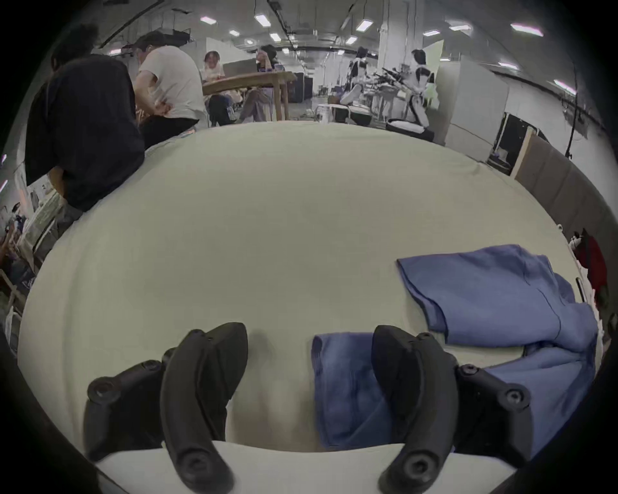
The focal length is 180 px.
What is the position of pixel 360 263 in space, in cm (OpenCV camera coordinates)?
(4.3, 1.4, 15.0)

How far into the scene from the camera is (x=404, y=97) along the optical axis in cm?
187.7

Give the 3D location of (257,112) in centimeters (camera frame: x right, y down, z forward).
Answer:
(-56.7, -146.1, 157.5)

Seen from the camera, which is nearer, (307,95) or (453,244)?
(453,244)

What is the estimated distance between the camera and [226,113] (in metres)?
1.567

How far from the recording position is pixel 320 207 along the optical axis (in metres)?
0.201

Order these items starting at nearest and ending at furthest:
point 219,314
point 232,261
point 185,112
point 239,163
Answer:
point 219,314 < point 232,261 < point 239,163 < point 185,112

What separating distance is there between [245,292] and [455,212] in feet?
0.971

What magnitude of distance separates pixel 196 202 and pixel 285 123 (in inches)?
19.33

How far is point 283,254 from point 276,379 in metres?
0.098

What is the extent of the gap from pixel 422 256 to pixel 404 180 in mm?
176

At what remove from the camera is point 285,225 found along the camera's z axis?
7.07 inches

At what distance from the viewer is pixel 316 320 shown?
0.385 feet

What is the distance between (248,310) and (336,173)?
0.754 ft

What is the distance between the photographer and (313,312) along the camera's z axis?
12.1 cm

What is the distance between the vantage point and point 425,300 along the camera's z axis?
0.403 feet

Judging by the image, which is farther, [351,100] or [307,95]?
[307,95]

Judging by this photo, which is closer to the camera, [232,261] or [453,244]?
[232,261]

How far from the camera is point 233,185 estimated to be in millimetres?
235

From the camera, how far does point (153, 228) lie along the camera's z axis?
0.175 metres

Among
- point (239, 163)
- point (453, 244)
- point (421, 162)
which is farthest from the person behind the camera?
point (421, 162)

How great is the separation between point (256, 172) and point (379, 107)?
12.167 ft

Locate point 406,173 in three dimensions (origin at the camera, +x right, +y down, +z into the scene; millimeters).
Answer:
(180, -138, 291)
